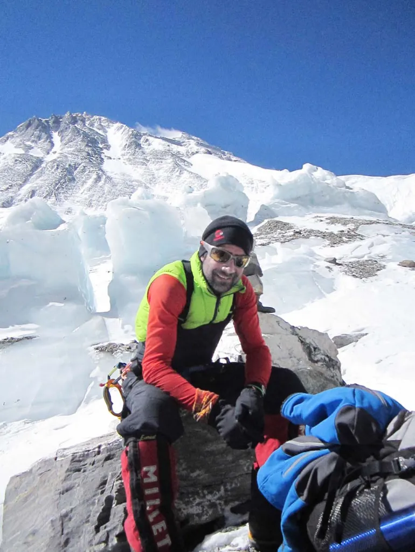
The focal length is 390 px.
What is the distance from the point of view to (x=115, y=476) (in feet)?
8.57

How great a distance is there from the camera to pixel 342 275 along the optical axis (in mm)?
17062

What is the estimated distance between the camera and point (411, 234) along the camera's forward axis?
2391 centimetres

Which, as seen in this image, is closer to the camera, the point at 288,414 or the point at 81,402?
the point at 288,414

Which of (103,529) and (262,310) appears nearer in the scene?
(103,529)

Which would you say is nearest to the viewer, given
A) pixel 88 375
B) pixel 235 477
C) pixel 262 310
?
pixel 235 477

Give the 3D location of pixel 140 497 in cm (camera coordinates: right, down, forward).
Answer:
(-34, 111, 194)

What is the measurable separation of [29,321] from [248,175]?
190ft

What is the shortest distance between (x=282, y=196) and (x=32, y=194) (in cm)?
5087

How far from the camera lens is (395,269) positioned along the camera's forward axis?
57.6 feet

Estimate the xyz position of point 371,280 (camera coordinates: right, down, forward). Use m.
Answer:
(6.92, 0.17, 16.39)

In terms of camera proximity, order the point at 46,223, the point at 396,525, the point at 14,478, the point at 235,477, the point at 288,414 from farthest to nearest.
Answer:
the point at 46,223 → the point at 14,478 → the point at 235,477 → the point at 288,414 → the point at 396,525

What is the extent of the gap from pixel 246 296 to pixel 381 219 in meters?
31.5

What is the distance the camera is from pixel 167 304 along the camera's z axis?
2.44 m

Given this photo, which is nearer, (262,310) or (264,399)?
(264,399)

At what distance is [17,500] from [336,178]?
4376 cm

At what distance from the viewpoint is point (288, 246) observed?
864 inches

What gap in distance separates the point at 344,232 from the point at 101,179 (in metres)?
57.3

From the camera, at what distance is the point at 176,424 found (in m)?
2.18

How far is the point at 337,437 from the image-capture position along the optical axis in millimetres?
1383

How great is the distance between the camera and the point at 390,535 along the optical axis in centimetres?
113

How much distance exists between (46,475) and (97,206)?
6525cm

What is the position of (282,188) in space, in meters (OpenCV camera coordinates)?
(6.77, -7.94, 35.22)
